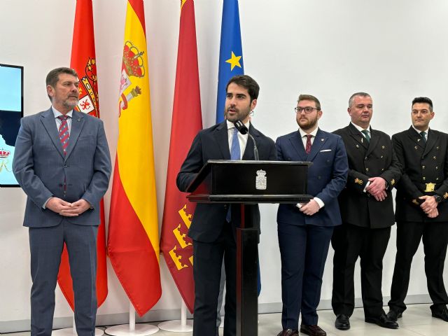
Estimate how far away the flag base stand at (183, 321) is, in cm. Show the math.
Opposite edges: (157, 325), (192, 325)
True size parallel to the image plane ≈ 25.9 cm
Size in pixels = 192 - 157 = 35 px
Focal length ≈ 510 px
Depth = focal length · true size / size in pixels = 510 · 25.9 / 35 = 377.4 cm
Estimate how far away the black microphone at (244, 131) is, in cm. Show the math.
Opposite edges: (235, 120), (259, 159)
True size parallel to the image plane ≈ 17.2 cm
Size in pixels = √((259 - 235)² + (159 - 120)²) = 46 px
Depth = focal length · true size / size in pixels = 510 · 17.2 / 46 = 190.7 cm
